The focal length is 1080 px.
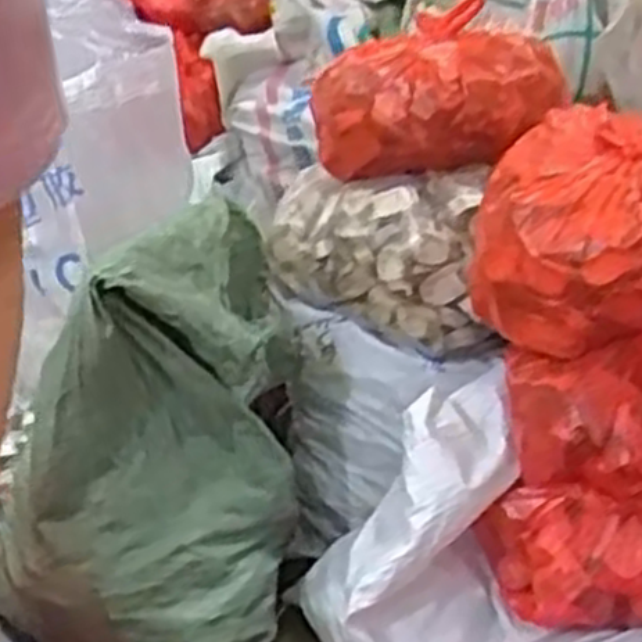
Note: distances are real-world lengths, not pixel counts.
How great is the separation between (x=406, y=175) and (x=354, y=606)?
0.518 metres

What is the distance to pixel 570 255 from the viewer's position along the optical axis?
3.420 ft

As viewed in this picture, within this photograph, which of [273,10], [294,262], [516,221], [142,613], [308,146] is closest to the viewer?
[516,221]

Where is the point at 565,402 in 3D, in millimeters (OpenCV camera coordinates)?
(240, 81, 1064)

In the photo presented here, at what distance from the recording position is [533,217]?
105.9 centimetres

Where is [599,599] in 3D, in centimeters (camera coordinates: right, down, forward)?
(28.3, 28.3, 109.0)

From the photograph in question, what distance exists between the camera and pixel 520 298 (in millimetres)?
1078

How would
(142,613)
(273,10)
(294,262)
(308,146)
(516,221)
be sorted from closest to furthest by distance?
1. (516,221)
2. (142,613)
3. (294,262)
4. (308,146)
5. (273,10)

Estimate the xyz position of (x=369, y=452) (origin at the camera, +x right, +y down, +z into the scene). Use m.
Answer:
(0.061, 0.166, 1.355)

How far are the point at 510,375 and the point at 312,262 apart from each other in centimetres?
34.0

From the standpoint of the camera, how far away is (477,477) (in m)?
1.133

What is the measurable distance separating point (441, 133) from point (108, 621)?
0.686 metres

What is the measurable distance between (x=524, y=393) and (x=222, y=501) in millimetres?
383

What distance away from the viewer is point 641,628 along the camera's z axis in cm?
109.3

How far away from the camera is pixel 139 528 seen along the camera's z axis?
124.2cm

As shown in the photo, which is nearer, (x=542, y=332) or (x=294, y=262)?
(x=542, y=332)

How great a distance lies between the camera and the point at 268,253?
1438 mm

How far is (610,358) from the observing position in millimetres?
1077

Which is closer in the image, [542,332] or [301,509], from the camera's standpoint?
[542,332]

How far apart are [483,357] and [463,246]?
0.155 meters

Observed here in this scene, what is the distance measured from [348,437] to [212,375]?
0.223m

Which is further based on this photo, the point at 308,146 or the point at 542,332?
the point at 308,146

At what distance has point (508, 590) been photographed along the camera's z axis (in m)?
1.157
